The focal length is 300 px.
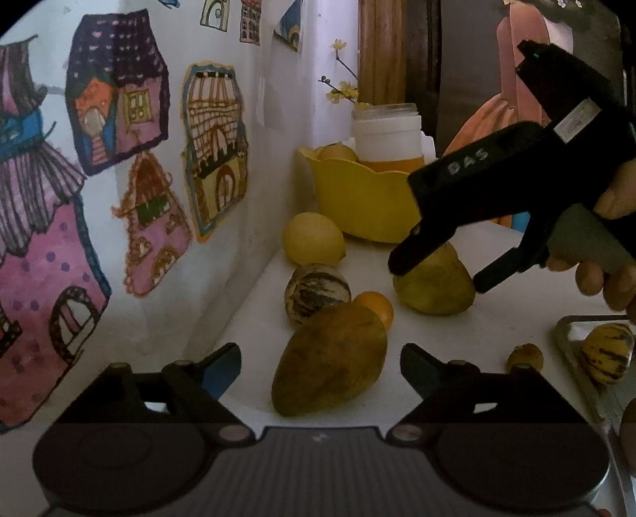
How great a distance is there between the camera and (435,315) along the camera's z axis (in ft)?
0.779

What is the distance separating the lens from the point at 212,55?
0.430 feet

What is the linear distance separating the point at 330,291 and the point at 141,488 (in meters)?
0.168

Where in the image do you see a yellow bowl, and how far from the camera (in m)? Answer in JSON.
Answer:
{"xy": [357, 198], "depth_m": 0.300}

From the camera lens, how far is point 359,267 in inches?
11.93

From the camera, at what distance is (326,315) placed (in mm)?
158

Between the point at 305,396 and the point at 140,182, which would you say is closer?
the point at 140,182

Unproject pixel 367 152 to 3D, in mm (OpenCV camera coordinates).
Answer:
(53, -140, 313)

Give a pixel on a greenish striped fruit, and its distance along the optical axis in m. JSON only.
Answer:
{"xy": [313, 290], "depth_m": 0.193}

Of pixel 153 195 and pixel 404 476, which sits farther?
pixel 153 195

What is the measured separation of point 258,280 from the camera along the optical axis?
0.891 ft

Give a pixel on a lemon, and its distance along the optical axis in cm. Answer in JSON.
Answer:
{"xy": [312, 238], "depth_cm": 27.2}

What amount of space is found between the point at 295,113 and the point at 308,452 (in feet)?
1.168

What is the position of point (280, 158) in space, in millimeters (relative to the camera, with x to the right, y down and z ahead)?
(-42, -123, 293)

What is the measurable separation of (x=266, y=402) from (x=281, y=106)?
0.274 m

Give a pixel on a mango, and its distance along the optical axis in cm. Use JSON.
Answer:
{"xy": [332, 360], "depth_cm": 14.0}

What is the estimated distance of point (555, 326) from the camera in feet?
0.717

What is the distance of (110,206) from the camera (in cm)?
8.8

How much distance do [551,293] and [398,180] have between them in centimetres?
22.6

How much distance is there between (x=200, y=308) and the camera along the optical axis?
164 millimetres

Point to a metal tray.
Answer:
(572, 346)

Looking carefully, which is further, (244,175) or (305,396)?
(244,175)

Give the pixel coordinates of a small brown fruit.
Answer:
(524, 358)
